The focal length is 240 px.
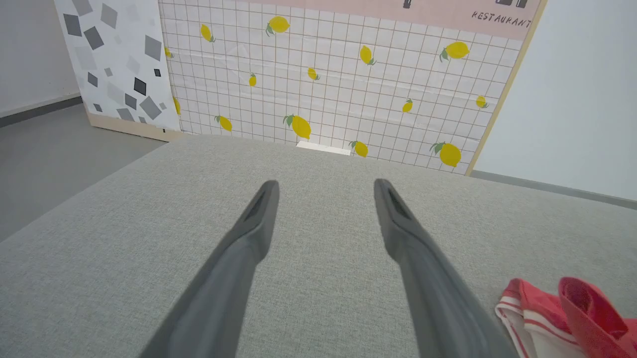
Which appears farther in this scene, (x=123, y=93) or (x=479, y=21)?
(x=123, y=93)

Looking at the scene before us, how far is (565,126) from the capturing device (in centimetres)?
94.3

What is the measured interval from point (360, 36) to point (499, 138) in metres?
0.749

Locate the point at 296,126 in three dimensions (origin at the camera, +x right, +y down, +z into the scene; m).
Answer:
(-0.087, -0.185, 0.991)

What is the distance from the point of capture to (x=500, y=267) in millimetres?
259

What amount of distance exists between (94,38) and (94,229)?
113.8 cm

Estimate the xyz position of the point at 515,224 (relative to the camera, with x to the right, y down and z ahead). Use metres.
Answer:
(0.274, 0.074, 0.327)

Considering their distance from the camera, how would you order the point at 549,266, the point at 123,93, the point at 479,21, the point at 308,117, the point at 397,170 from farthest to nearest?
1. the point at 123,93
2. the point at 308,117
3. the point at 479,21
4. the point at 397,170
5. the point at 549,266

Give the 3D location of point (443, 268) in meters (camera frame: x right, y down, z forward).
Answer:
(0.034, 0.026, 0.064)

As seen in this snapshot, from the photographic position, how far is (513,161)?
1.057m

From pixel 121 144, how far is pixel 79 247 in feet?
3.717

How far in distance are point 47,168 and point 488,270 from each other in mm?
1437

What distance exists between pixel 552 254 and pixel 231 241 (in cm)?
38.3

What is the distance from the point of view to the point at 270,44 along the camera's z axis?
0.848 m

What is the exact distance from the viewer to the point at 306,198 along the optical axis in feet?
1.092

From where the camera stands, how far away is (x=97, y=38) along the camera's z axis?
3.108ft

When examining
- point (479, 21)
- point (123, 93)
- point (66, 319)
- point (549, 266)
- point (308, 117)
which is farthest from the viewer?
point (123, 93)

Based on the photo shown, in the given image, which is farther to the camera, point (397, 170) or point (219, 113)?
point (219, 113)

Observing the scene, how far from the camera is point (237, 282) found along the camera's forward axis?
6.8 cm

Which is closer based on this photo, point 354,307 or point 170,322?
point 170,322

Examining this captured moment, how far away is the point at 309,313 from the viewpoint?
0.205 m

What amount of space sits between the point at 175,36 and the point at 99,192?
0.821 metres

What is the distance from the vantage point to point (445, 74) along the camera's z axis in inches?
31.08
